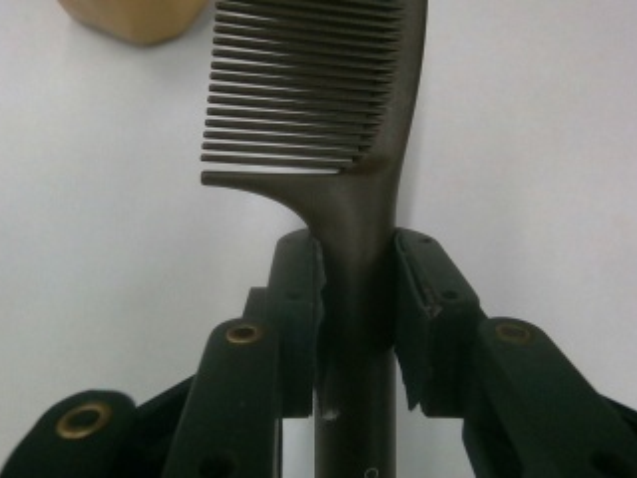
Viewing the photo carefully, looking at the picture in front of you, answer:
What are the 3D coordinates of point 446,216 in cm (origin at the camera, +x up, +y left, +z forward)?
(1.0, -5.5, 18.8)

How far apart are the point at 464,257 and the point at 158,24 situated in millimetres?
173

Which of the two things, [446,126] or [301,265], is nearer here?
[301,265]

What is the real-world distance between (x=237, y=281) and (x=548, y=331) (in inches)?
4.93

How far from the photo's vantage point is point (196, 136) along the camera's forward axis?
0.193 metres

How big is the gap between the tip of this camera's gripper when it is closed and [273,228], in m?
0.073

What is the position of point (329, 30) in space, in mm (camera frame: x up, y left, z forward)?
(42, -2, 88)

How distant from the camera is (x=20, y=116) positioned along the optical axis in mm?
190

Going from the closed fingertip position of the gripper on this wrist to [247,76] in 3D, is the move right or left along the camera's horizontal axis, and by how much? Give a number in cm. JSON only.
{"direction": "left", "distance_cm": 2.3}

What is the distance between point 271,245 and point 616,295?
0.145 m

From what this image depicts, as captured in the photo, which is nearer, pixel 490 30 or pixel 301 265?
pixel 301 265

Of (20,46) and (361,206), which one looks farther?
(20,46)

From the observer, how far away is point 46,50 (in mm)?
204

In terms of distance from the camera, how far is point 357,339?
0.286ft

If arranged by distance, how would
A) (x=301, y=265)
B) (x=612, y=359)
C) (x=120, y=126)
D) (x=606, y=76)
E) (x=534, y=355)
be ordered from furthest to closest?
(x=606, y=76) > (x=120, y=126) > (x=612, y=359) > (x=301, y=265) > (x=534, y=355)

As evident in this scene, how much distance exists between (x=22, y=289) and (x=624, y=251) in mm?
248

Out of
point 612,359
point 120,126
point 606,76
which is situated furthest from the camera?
point 606,76

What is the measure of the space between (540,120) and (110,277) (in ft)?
0.678

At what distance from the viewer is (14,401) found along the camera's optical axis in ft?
0.490

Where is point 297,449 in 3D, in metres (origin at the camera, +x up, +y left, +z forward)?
(-0.071, 0.007, 0.146)

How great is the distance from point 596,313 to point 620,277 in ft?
0.069

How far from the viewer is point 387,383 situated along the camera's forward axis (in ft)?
0.288

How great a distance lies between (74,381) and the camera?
153 mm

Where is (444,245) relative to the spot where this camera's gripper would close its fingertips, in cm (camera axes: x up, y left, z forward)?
(0.5, -4.5, 6.9)

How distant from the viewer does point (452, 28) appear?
0.227 m

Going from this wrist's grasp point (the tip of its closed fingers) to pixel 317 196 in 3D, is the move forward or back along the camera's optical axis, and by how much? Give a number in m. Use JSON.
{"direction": "back", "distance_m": 0.027}

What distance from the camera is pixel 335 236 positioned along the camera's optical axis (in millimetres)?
87
